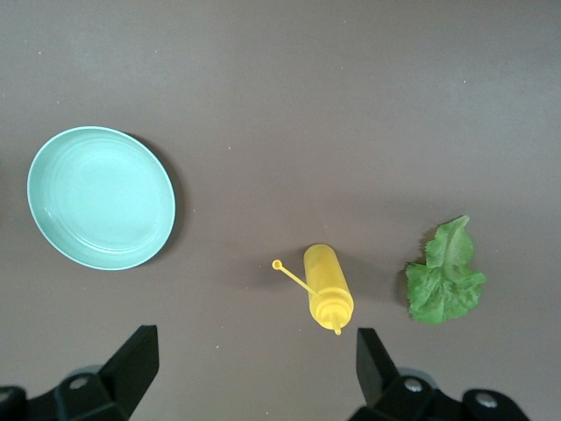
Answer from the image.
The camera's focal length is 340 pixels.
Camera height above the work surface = 46.6 cm.
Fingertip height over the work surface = 32.3 cm.
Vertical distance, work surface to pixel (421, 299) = 2.2 cm.
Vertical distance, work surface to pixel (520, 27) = 0.0 cm.
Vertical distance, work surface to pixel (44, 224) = 2.2 cm.
